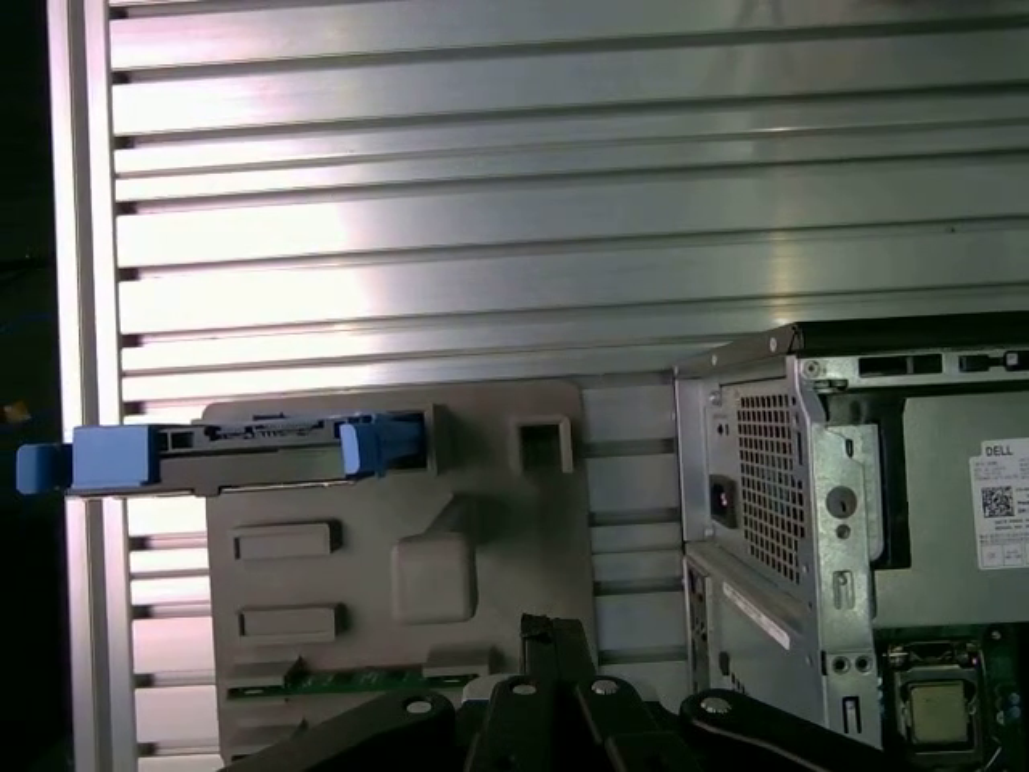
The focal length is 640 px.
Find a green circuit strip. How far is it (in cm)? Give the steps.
Position in the image: (348, 682)
Opposite edges: (276, 683), (474, 676)
Span in pixels = √((474 − 276)² + (683 − 676)²) = 198 px
Physical span ≈ 10.5 cm
Depth = focal length × physical span / span in pixels = 640 × 10.5 / 198 = 33.9 cm
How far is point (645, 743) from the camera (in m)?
0.089
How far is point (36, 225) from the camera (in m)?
1.213
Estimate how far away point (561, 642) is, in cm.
14.1
